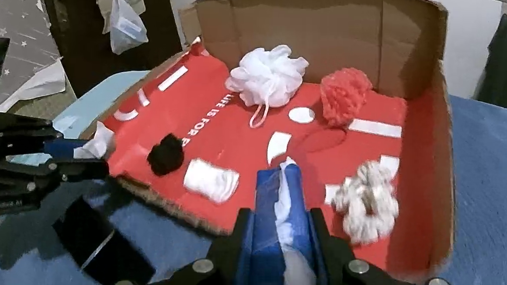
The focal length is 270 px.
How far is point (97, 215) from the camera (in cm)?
16.0
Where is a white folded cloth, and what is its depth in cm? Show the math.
Pixel: (211, 182)
Edge pixels: (204, 196), (216, 166)
Size in pixels = √((216 − 204)² + (196 − 166)²) = 32 px
Physical size ≈ 2.9 cm
Distance = focal length × physical size ÷ size in pixels = 270 × 2.9 ÷ 32 = 24.5 cm
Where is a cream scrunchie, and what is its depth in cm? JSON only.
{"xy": [366, 201], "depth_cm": 18.2}
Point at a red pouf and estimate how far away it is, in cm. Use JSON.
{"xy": [344, 96], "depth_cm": 27.3}
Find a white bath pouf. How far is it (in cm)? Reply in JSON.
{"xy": [268, 81], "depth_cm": 30.8}
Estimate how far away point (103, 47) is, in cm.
110.8
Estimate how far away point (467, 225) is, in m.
0.184
